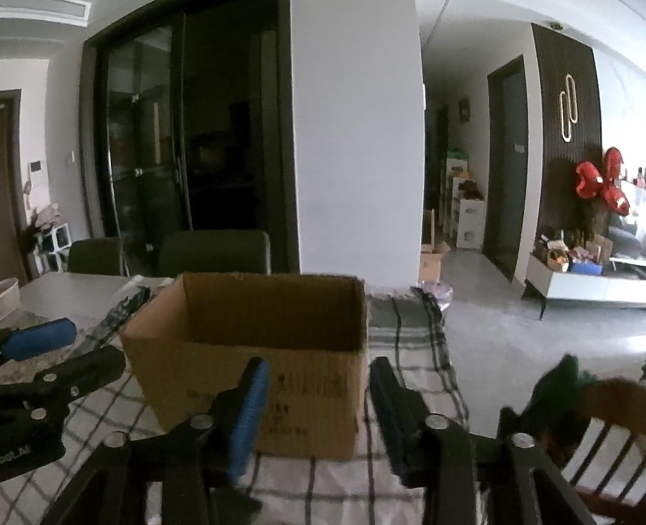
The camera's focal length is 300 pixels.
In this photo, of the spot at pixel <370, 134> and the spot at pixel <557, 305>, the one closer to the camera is the spot at pixel <370, 134>.
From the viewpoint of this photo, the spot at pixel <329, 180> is 1.33 m away.
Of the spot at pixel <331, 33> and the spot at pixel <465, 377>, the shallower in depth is the spot at pixel <331, 33>.
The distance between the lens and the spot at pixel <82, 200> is 1.57 m.
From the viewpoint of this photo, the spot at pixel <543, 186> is 1.77 m away.
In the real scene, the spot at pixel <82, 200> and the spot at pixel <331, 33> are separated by 1.87 m, point to point.
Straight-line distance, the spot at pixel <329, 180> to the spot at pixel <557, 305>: 1.84 m.
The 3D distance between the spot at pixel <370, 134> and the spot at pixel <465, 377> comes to 1.23 m.
